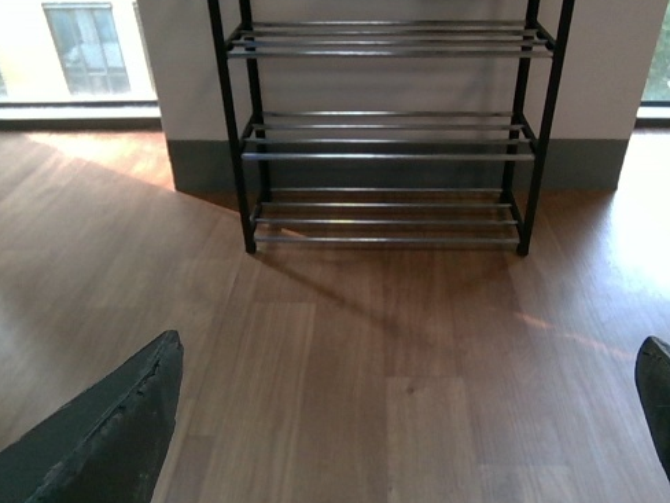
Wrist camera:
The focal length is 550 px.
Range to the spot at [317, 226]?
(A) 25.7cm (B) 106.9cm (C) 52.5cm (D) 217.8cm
B
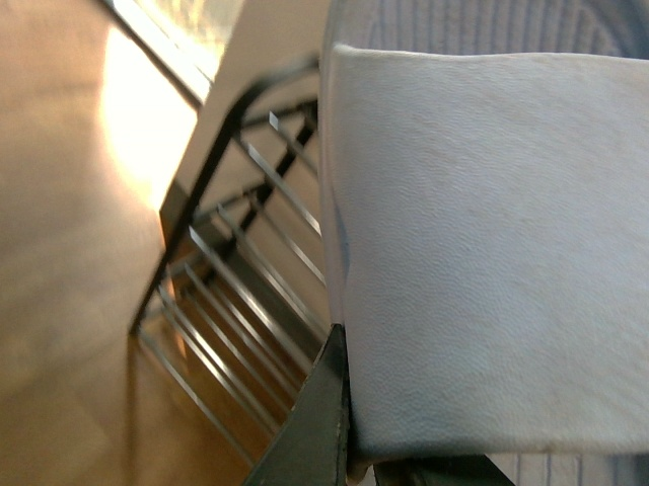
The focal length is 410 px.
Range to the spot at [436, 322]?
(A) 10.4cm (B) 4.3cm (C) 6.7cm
C
